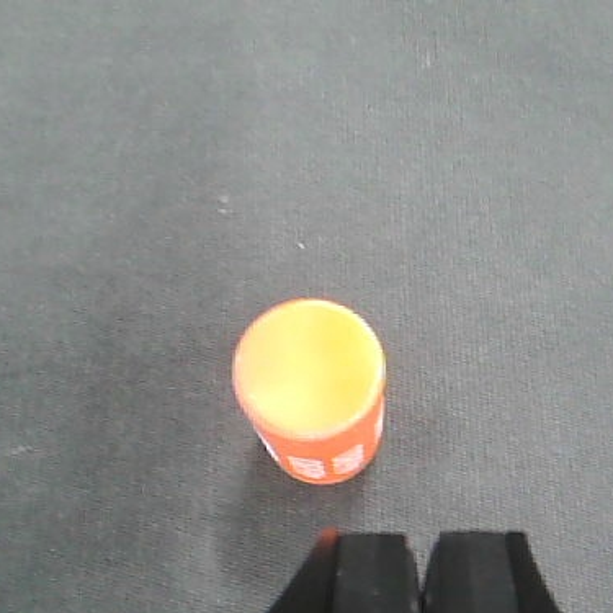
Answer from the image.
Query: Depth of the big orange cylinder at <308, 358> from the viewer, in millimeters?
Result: about 244 millimeters
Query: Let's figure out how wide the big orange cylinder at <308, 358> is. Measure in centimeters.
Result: about 4.4 centimeters
